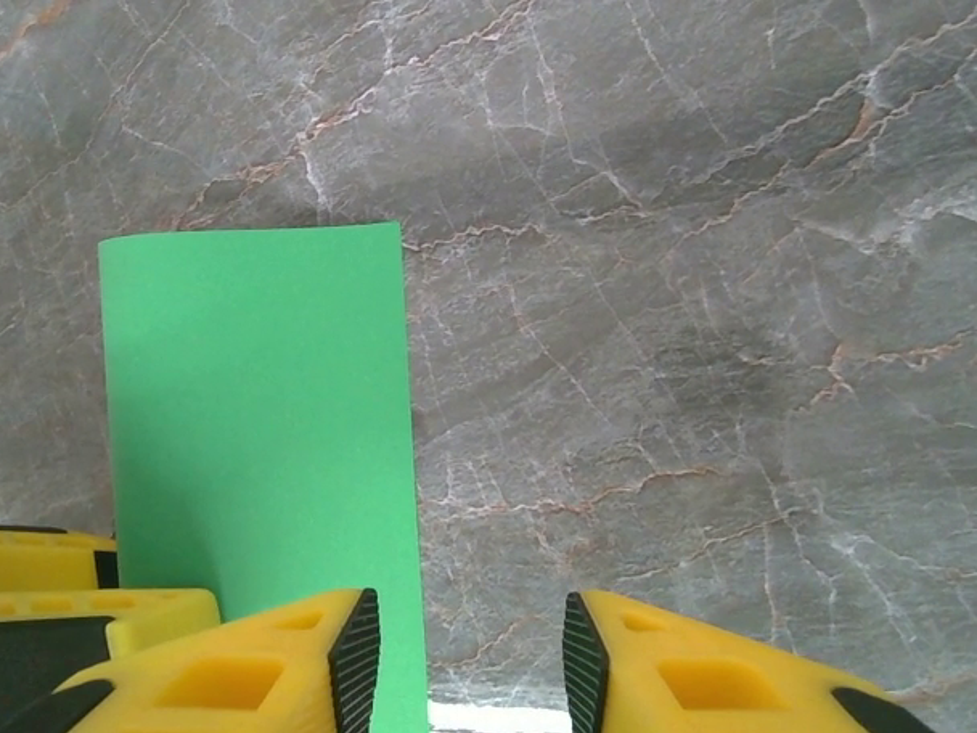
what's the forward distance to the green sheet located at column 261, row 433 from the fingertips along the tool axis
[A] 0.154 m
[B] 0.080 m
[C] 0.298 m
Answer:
[B]
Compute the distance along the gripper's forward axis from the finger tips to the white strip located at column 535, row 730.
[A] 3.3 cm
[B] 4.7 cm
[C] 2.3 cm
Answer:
[A]
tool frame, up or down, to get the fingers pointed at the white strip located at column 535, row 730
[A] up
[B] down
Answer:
[B]
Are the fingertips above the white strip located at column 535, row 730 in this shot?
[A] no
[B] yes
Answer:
[B]
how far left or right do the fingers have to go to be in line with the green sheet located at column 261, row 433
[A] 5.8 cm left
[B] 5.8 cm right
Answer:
[A]
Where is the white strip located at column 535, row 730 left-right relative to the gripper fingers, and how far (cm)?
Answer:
1.6 cm right
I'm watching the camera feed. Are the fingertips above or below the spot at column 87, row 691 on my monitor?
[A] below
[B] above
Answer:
[B]
